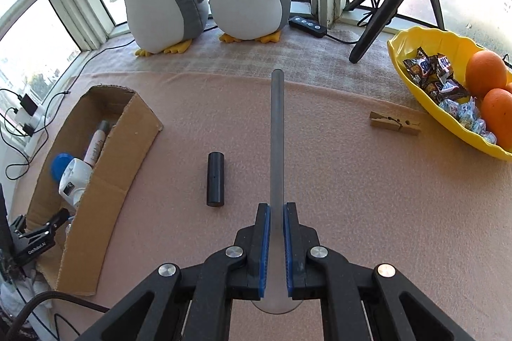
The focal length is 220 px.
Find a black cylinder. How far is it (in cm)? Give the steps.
Position in the image: (216, 179)
Edge pixels: (215, 151), (215, 207)
Span in the image = 207 - 151 = 56 px
Real span ~ 5.5 cm
Depth = focal length * real span / span in the image = 220 * 5.5 / 56 = 21.6 cm
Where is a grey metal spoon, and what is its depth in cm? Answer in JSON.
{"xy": [277, 134], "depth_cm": 14.3}
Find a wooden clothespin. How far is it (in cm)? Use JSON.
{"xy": [394, 124], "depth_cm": 20.4}
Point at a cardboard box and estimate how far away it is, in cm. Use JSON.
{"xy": [115, 152], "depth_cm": 18.5}
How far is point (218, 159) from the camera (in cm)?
20.8
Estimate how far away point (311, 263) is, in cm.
7.2
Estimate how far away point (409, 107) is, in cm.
22.7
